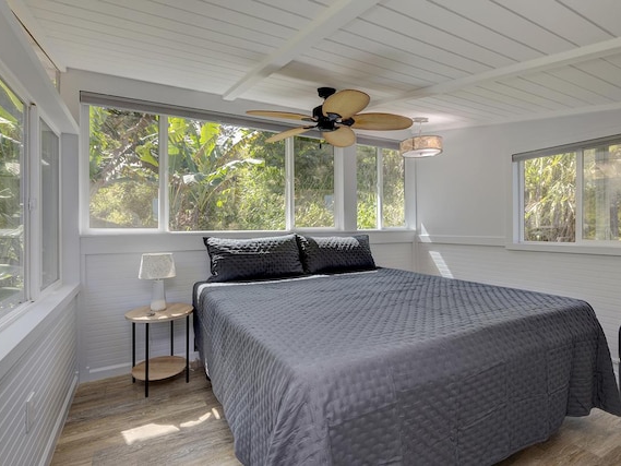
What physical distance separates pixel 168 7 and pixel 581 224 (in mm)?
3723

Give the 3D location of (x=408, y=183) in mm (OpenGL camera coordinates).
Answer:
(1311, 658, -4654)

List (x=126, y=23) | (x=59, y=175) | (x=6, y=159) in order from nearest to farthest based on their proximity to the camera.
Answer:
(x=6, y=159), (x=126, y=23), (x=59, y=175)

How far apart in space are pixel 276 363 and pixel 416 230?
12.3 feet

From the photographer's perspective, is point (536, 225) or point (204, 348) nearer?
point (204, 348)

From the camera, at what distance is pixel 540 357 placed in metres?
1.67

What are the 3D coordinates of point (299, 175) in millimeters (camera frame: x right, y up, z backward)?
(-122, 625, -3709)

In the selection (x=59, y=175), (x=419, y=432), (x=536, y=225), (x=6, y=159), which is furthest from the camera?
(x=536, y=225)

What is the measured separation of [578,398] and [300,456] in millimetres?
1668

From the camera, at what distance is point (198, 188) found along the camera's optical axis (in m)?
3.11

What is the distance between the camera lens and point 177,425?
2015 millimetres

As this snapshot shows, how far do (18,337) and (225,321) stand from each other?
863 millimetres

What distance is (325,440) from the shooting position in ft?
3.45

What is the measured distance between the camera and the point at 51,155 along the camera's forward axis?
7.40 ft

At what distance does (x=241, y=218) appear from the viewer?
3.33 metres

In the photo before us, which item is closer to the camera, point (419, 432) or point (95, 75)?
point (419, 432)

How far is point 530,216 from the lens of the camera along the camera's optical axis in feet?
12.0

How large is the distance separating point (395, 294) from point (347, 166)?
204 centimetres

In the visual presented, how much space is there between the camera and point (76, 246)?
2486 millimetres

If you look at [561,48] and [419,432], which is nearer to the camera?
[419,432]

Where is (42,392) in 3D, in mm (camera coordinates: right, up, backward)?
(-1269, -752, -1578)

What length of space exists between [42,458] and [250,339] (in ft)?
3.87

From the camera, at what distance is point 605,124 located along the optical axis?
299 cm
